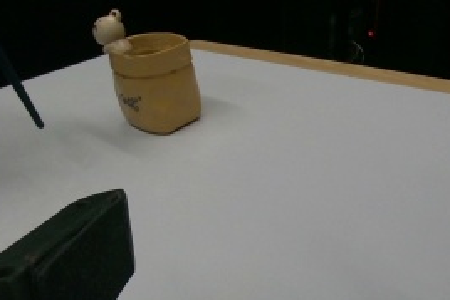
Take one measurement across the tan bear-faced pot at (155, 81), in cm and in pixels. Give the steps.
Actual size ≈ 7.5 cm
Edges: (114, 82), (190, 55)
Apparent size = sqrt((190 - 114)^2 + (82 - 55)^2) = 81 px
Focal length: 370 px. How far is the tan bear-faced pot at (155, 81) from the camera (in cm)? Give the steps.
Depth = focal length * actual size / apparent size = 370 * 7.5 / 81 = 34.3 cm
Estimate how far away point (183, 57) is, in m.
0.327
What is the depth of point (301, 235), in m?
0.227
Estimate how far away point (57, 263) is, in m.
0.063
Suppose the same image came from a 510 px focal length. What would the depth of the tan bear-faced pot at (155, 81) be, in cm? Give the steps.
Depth = focal length * actual size / apparent size = 510 * 7.5 / 81 = 47.2 cm
